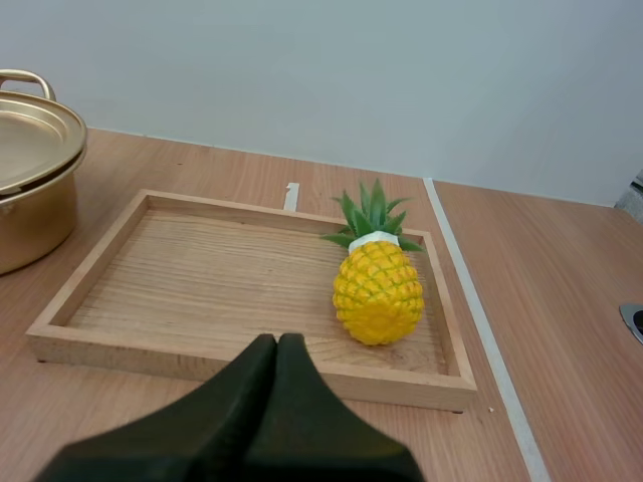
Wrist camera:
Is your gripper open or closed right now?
My gripper is closed.
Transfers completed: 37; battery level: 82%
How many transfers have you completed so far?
I have completed 37 transfers.
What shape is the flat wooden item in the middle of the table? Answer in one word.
Rectangular
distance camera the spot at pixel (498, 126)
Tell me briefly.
Roughly 17.8 inches.
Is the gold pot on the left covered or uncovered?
The gold pot is covered with a lid.
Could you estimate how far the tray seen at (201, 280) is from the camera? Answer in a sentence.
Its depth is about 11.4 inches.
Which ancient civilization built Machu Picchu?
The Inca
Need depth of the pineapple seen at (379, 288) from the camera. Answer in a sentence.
I'd estimate 9.1 inches.
